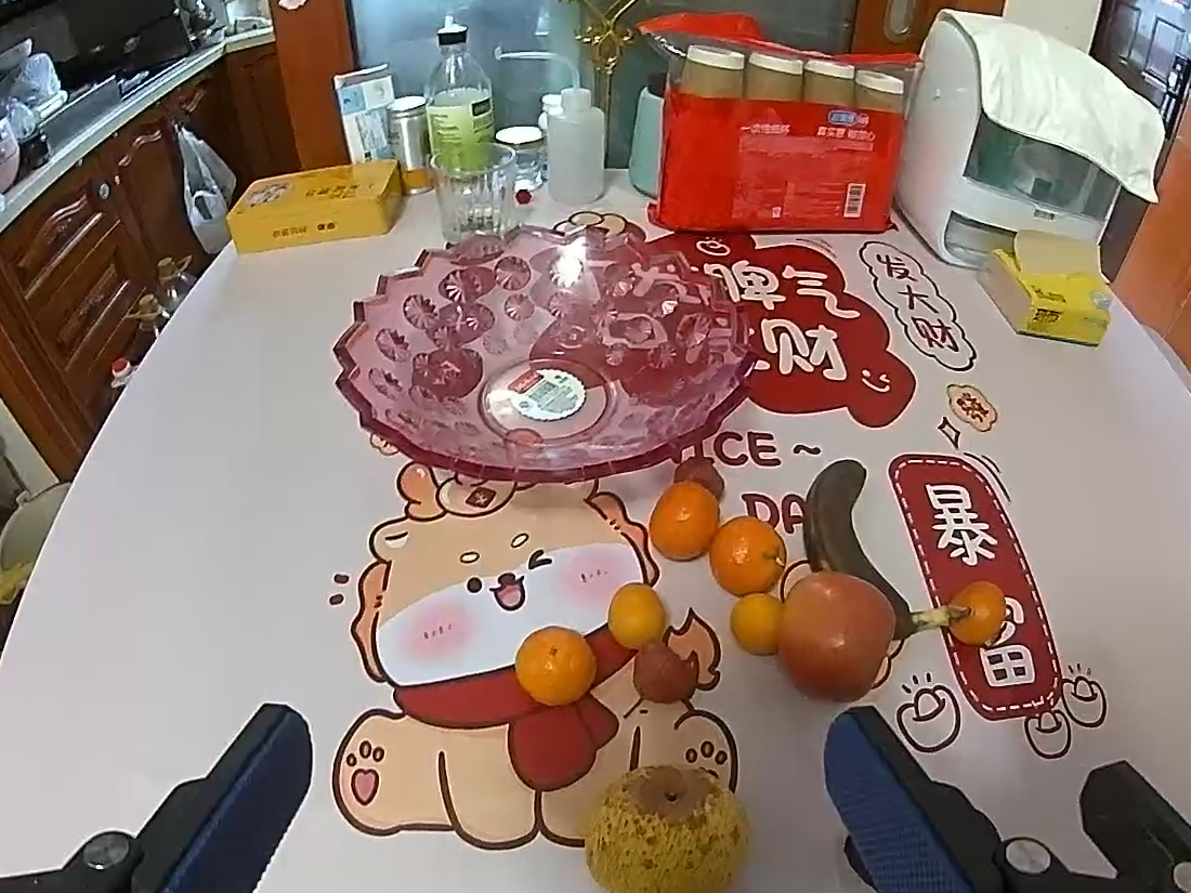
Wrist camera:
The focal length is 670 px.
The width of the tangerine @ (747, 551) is 1.7 inches.
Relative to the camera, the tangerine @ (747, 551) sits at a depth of 14.0 inches.
